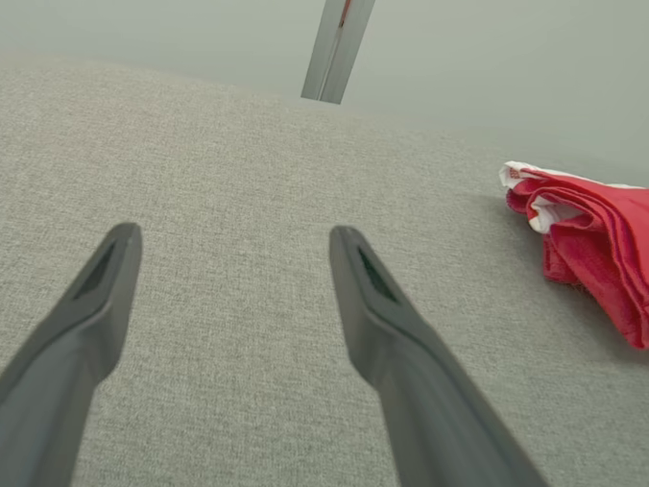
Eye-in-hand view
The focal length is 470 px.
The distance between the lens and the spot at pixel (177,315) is 21.9 cm.
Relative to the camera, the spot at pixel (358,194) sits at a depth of 34.1 cm.
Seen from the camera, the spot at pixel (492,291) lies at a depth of 30.0 cm.
